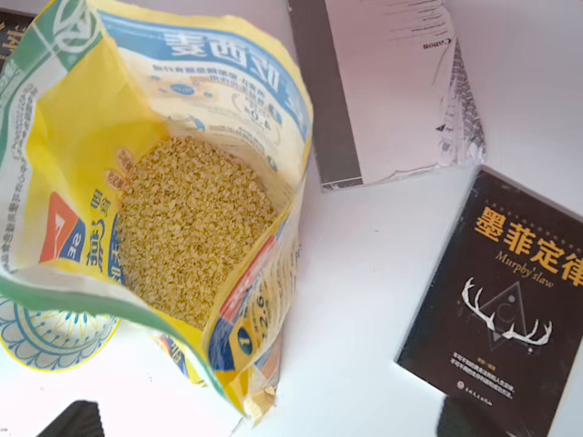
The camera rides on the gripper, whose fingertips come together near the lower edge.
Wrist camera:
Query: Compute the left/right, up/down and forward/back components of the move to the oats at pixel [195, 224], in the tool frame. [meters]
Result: Left 0.061 meters; down 0.086 meters; forward 0.228 meters.
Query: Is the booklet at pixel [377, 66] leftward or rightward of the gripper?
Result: Right.
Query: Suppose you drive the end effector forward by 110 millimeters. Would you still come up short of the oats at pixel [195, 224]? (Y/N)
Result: Y.
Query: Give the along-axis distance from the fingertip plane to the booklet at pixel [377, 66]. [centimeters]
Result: 41.0 centimeters.
